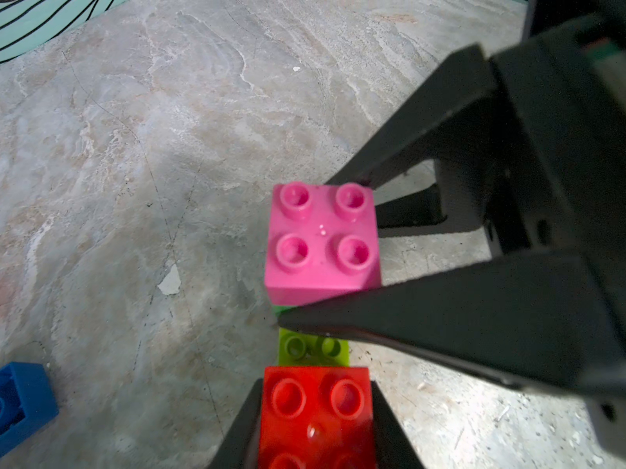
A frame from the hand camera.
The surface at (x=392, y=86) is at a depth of 11.2 inches.
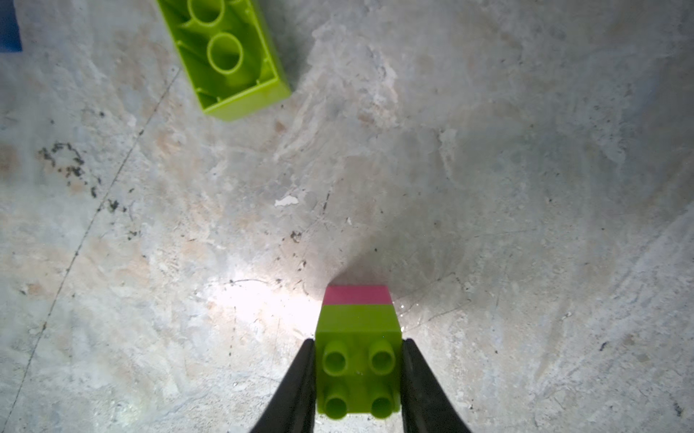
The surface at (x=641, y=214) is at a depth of 4.8 inches.
